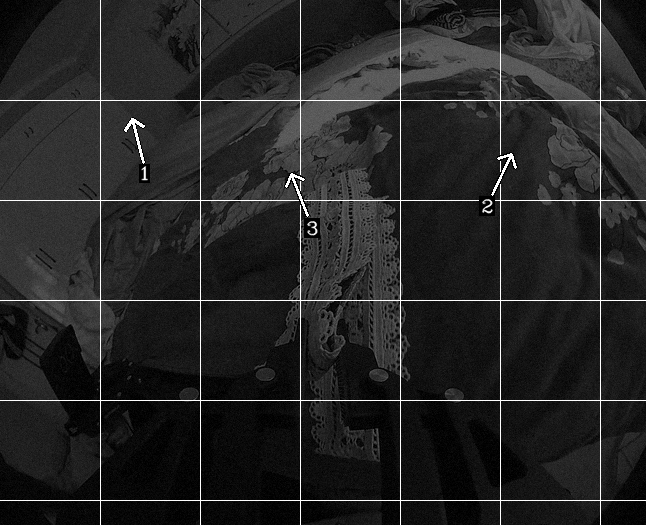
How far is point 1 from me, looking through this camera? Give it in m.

The depth is 1.977 m.

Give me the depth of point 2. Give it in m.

It's 0.151 m away.

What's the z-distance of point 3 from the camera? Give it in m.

Estimated at 0.353 m.

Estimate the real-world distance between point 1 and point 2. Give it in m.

3.524 m

